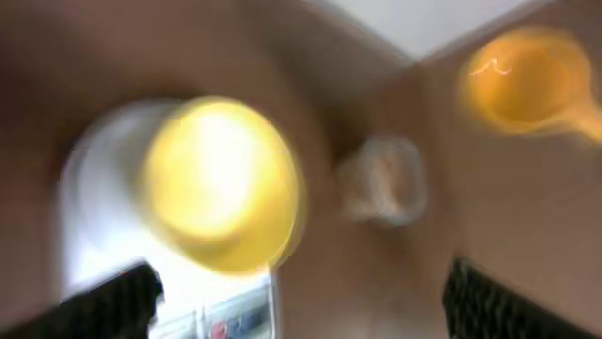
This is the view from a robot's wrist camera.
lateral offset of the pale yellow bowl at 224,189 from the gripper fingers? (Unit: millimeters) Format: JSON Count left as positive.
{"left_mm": 67}
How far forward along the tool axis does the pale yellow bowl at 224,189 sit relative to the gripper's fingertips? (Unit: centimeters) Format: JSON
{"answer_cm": 15.6}
